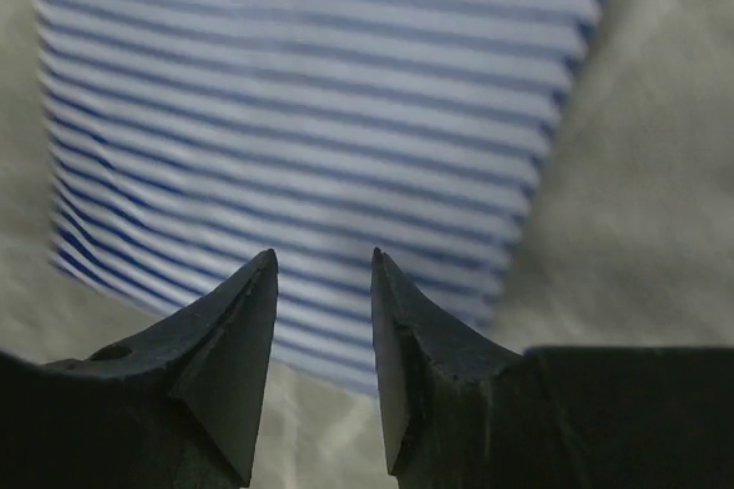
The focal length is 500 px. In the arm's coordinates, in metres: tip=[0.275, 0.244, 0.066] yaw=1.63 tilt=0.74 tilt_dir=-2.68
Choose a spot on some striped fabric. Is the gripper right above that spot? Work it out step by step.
Striped fabric: pixel (322, 82)
Going straight down, the gripper lands at: (375, 222)
Error right in the image ≈ -0.022 m
Error up in the image ≈ 0.054 m
Image right, in the arm's axes = (cos(yaw), sin(yaw)) = (cos(1.63), sin(1.63)) = (-0.059, 0.998)
Image up, in the arm's axes = (-sin(yaw), cos(yaw)) = (-0.998, -0.059)
Move = error right × image right + error up × image up = -0.022 × (-0.059, 0.998) + 0.054 × (-0.998, -0.059) = (-0.053, -0.025) m
New position = tip + move = (0.275, 0.244) + (-0.053, -0.025) = (0.222, 0.219) m
Length of the move = √((-0.053)² + (-0.025)²) = 0.059 m
Lined up (within 0.02 m)? 0.059 ≥ 0.02, so no
